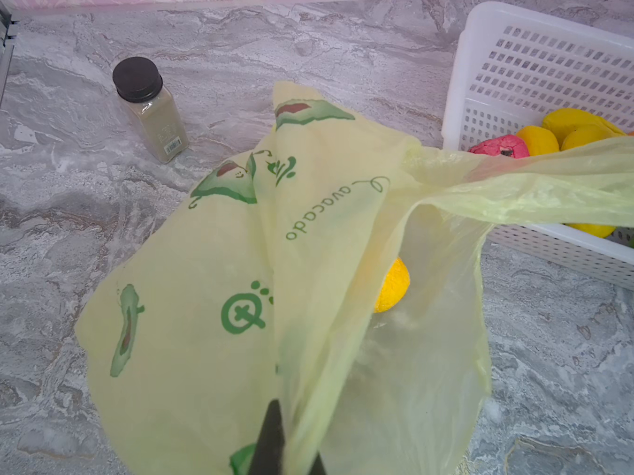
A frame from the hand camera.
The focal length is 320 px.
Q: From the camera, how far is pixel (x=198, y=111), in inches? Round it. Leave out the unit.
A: 16
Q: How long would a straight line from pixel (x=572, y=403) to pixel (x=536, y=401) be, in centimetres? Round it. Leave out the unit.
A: 4
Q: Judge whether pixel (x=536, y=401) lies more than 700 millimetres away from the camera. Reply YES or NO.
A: NO
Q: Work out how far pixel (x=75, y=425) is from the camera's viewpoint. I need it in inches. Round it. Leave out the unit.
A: 11
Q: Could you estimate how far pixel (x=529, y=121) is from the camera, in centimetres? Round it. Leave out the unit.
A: 48
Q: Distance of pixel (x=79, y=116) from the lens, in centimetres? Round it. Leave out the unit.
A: 38
